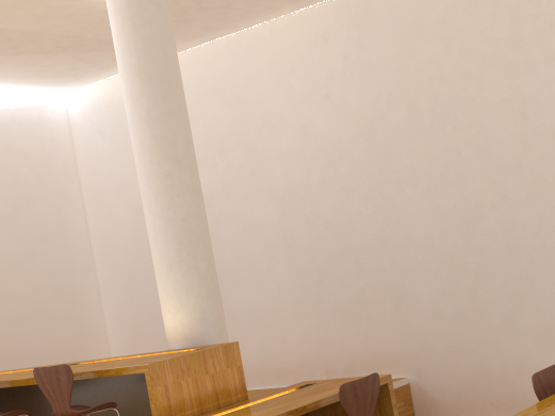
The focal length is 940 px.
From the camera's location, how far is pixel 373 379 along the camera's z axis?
546 cm

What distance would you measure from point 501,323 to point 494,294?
23 centimetres

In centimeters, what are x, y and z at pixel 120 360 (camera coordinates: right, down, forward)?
(-106, 104, 648)

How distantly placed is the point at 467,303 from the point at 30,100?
205 inches

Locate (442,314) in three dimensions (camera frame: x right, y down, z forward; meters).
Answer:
(1.27, 0.82, 7.18)

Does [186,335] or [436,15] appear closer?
[186,335]

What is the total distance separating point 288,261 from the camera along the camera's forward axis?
8.19 meters

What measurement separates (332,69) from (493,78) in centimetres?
148

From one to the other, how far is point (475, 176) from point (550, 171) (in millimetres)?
599

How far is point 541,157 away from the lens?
21.5ft

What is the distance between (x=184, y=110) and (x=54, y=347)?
3673 mm

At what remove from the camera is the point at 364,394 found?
5379mm

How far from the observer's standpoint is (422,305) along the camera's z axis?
23.9 ft

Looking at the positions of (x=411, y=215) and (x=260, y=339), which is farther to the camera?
(x=260, y=339)

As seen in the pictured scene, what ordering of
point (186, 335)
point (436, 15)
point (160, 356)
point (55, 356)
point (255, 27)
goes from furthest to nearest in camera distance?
point (55, 356)
point (255, 27)
point (436, 15)
point (186, 335)
point (160, 356)

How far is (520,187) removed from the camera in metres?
6.67

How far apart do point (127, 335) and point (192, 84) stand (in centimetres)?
269

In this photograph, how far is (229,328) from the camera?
28.6 ft

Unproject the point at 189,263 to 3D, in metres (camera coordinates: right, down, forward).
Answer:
(-0.61, 0.39, 6.59)

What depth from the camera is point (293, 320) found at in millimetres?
8198

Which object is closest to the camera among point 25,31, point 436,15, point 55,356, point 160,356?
point 160,356

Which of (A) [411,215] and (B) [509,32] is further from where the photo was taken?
(A) [411,215]

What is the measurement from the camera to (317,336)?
803cm
